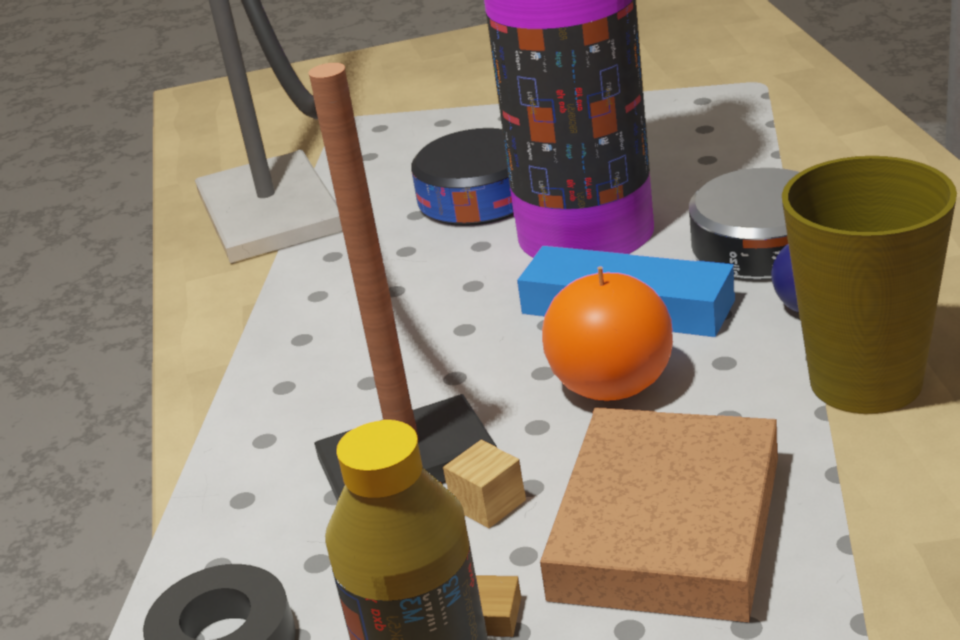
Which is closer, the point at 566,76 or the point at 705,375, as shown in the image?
the point at 705,375

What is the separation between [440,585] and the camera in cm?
52.8

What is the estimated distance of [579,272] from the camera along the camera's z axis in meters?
0.814

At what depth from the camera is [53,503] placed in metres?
1.752

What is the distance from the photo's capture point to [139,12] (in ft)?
11.041

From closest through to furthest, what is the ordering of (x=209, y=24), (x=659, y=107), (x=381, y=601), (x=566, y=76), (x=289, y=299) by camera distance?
(x=381, y=601) < (x=566, y=76) < (x=289, y=299) < (x=659, y=107) < (x=209, y=24)

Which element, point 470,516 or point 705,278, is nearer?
point 470,516

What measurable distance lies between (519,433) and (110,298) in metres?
1.571

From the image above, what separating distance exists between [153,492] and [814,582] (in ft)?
1.114

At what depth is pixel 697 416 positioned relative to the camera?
2.233 feet

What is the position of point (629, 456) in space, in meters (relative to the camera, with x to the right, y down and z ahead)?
(0.070, 0.064, 0.662)

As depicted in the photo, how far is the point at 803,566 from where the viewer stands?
2.032 feet

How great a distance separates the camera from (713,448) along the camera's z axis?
658 mm

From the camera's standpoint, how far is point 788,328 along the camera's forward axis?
77.8cm

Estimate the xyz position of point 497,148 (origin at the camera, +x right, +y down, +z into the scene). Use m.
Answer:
(0.012, -0.115, 0.944)

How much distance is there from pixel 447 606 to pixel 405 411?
176mm

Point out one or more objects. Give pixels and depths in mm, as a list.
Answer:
- can (463, 178): 912 mm
- bottle (400, 543): 517 mm

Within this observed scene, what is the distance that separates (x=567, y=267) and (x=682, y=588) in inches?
10.64
